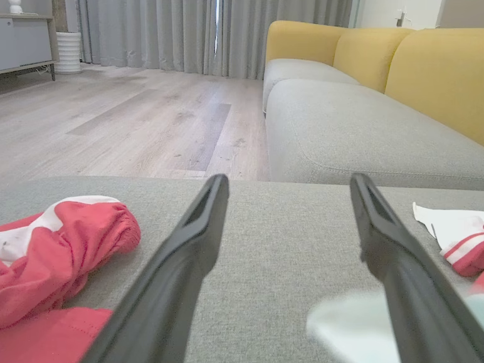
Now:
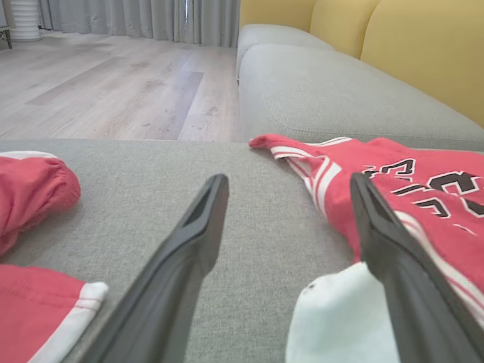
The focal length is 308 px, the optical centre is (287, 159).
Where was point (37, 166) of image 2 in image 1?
[107, 212]
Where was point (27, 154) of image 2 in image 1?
[94, 199]
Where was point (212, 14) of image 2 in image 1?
[240, 49]
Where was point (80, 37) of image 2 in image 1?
[117, 70]
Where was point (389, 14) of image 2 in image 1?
[414, 50]
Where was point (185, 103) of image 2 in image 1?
[213, 134]
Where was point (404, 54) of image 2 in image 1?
[429, 89]
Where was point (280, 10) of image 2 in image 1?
[305, 46]
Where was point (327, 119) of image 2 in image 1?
[357, 157]
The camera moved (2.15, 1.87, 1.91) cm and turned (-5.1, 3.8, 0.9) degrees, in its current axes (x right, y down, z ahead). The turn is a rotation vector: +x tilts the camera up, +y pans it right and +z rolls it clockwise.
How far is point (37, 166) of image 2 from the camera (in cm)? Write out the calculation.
In image 1: (107, 212)
Lens distortion: too large to triangulate
Depth ≈ 22.1 cm
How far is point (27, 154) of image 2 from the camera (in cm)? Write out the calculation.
In image 1: (94, 199)
Lens distortion: too large to triangulate
Depth ≈ 24.1 cm
